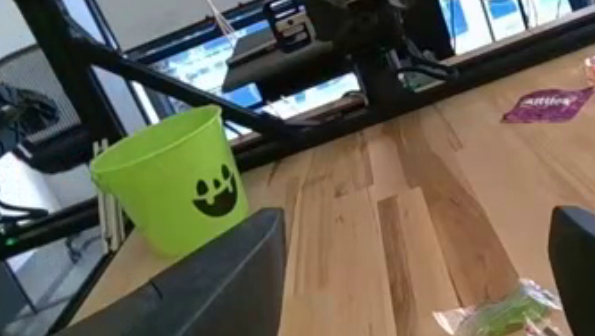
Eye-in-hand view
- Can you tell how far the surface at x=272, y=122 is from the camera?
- 0.771 m
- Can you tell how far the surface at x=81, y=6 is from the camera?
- 3.334 m
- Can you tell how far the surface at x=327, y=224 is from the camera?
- 0.556 m
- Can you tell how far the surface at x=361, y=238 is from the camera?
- 0.504 m
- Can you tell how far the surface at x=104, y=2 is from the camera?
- 3.318 m
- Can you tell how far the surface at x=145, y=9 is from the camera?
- 3.324 m
